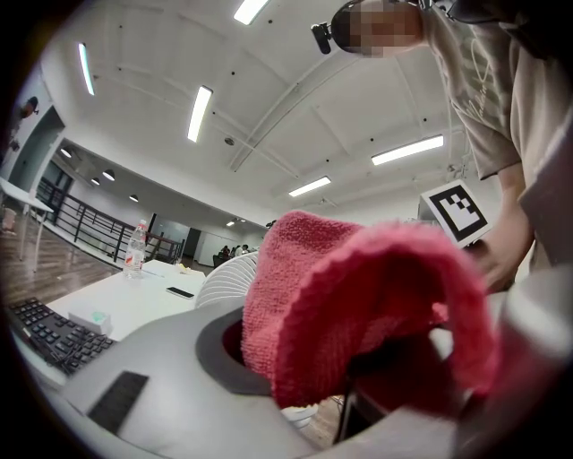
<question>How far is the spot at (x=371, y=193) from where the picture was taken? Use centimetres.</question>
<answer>roughly 309.7 centimetres</answer>
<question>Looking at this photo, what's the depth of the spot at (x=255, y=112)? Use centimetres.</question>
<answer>roughly 206.7 centimetres</answer>
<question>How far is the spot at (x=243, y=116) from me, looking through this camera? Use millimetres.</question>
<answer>roughly 2141 millimetres</answer>
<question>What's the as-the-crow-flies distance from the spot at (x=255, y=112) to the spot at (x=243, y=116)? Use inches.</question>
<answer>roughly 11.5 inches</answer>
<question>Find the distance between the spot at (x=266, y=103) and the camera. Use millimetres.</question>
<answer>roughly 1896 millimetres</answer>
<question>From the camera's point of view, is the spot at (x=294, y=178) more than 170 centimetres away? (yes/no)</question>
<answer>yes</answer>
